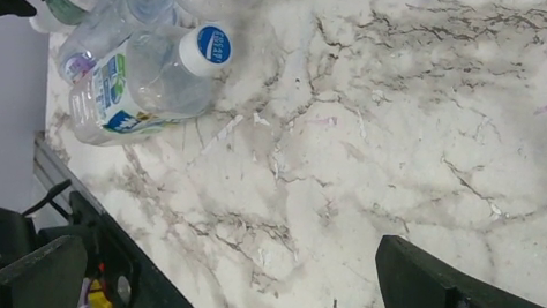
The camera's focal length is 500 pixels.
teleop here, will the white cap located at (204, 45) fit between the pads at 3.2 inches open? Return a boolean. True
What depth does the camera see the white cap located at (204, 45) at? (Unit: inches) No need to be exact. Approximately 12 inches
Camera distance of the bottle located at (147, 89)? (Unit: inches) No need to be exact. Approximately 13 inches
